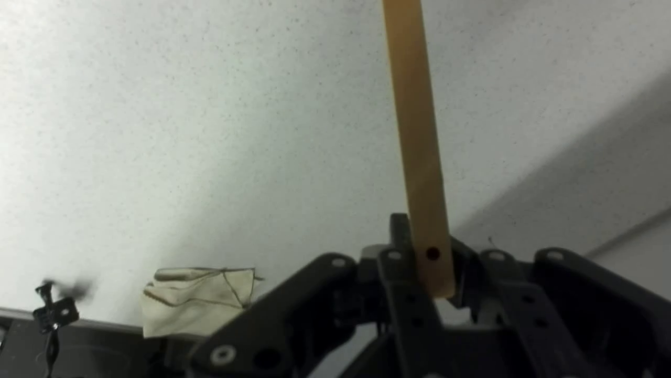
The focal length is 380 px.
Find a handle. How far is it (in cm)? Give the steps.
Position in the image: (417, 121)
Edge pixels: (400, 151), (439, 146)
Span in the image = √((439 - 400)² + (151 - 146)²) = 39 px
Actual span ≈ 1.2 cm
Depth = focal length · actual span / span in the image = 380 · 1.2 / 39 = 11.7 cm
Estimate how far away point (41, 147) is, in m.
0.363
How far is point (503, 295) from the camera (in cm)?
9.8
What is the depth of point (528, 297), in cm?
9.7
